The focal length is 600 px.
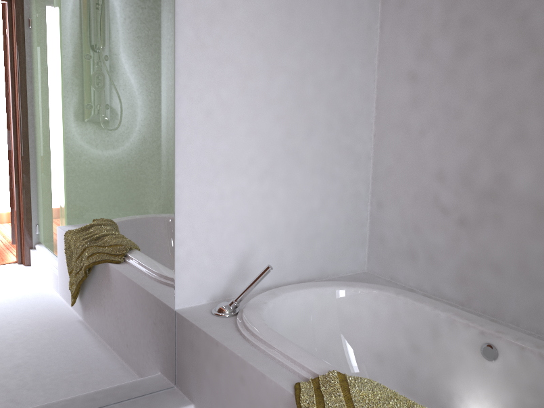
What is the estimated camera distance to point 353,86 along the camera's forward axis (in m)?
2.77

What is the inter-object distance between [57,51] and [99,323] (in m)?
0.98

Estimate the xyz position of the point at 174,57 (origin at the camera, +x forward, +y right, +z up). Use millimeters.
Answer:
(2228, -362, 545)

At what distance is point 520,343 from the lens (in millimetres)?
2095

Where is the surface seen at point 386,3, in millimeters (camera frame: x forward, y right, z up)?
(2739, 532, 931)

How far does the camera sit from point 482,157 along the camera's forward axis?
2380 mm

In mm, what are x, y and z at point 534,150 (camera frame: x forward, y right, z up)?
(2192, 972, 197)

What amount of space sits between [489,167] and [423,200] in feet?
1.24

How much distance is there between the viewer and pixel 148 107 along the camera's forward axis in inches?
86.7

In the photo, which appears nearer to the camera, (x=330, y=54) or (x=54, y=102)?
(x=54, y=102)

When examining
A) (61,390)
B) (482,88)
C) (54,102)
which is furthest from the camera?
(482,88)

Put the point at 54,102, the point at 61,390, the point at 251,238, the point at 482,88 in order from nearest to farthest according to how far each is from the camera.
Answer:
the point at 54,102
the point at 61,390
the point at 482,88
the point at 251,238

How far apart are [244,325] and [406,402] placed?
30.1 inches

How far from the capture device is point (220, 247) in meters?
2.51

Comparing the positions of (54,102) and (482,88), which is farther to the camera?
(482,88)

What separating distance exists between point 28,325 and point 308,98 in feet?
4.72

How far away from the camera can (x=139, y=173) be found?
223cm

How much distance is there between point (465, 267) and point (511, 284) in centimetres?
22

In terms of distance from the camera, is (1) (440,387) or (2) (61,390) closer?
(2) (61,390)

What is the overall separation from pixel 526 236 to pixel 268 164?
42.2 inches

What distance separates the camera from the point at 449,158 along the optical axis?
252cm

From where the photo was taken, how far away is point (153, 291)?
234 centimetres

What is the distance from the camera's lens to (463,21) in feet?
7.88
